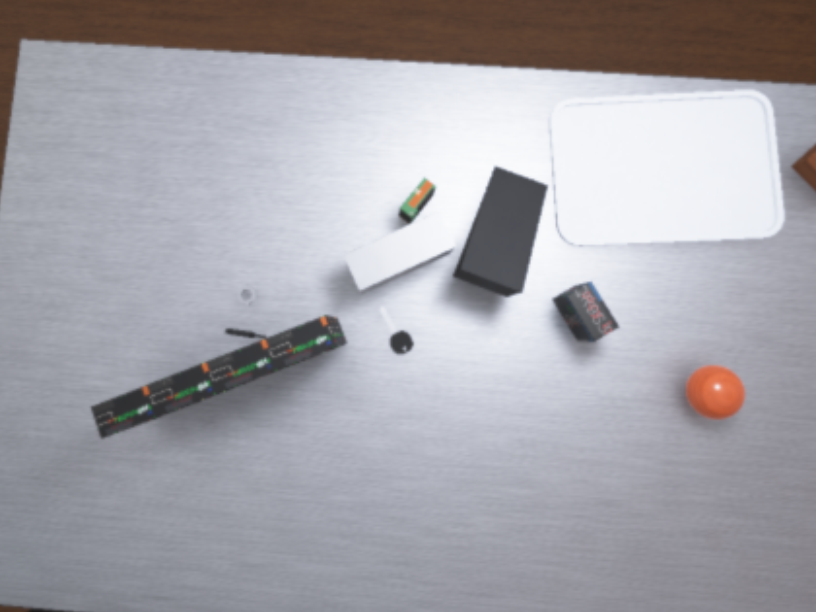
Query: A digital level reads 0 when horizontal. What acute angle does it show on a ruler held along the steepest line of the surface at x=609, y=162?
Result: Approximately 0°
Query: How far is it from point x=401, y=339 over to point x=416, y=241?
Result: Approximately 12.4 cm
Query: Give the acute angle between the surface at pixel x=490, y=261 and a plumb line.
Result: Approximately 55°
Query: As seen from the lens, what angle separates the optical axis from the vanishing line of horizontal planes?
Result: Approximately 88°
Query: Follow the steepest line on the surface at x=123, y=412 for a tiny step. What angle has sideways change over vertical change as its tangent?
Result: Approximately 90°
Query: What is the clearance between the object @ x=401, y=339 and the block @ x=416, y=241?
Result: Approximately 2.2 cm
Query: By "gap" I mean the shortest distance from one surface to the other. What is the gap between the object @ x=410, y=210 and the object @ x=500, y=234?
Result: Approximately 5.2 cm
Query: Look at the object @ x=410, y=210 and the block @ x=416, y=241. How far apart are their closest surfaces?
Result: Approximately 0.8 cm
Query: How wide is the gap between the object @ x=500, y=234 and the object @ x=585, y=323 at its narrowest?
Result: Approximately 4.6 cm
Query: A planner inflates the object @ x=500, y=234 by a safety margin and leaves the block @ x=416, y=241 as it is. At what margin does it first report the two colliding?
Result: Approximately 1.2 cm
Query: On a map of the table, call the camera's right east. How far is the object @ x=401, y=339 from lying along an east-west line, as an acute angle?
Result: Approximately 61°
